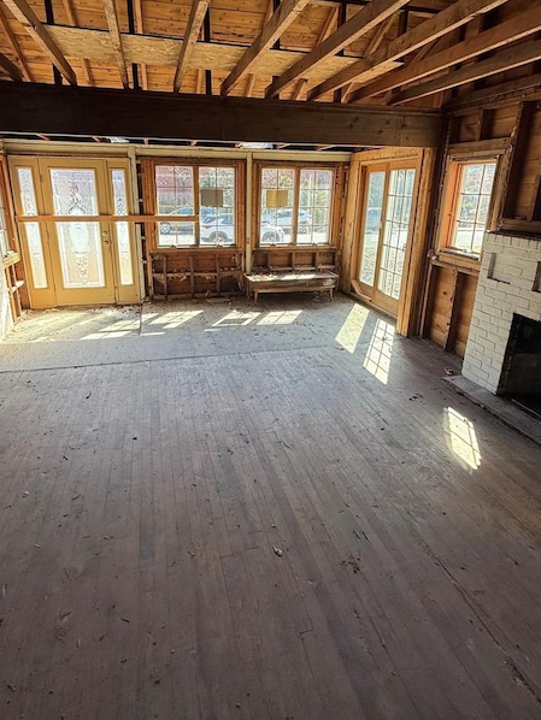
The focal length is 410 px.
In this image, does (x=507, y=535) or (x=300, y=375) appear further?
(x=300, y=375)

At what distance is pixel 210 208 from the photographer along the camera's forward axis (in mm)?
6857

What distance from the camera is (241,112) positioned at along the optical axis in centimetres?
376

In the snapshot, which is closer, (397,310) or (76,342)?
(76,342)

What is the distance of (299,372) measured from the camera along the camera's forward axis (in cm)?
455

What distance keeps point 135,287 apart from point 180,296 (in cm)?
79

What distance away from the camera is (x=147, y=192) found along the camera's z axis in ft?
20.9

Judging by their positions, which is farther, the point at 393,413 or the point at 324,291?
the point at 324,291

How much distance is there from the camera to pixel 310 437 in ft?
11.3

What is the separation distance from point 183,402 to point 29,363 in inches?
81.6

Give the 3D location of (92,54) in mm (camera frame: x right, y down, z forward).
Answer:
(-1418, -2437, 2961)

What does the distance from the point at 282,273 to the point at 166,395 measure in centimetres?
402

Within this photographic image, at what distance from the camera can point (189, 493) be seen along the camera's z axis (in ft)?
9.28

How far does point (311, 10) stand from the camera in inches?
111

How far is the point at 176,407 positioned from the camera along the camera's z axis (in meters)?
3.81

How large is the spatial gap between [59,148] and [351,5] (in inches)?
192

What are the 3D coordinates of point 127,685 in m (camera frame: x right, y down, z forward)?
(-0.59, 1.31, 1.82)

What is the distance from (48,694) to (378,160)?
22.3 ft

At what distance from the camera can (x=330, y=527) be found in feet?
8.54

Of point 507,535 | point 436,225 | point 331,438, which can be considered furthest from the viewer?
point 436,225

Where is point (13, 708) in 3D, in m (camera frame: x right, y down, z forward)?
(-1.00, 1.33, 1.72)

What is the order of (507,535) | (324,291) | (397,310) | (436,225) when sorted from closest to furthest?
1. (507,535)
2. (436,225)
3. (397,310)
4. (324,291)

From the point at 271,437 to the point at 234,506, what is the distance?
80cm
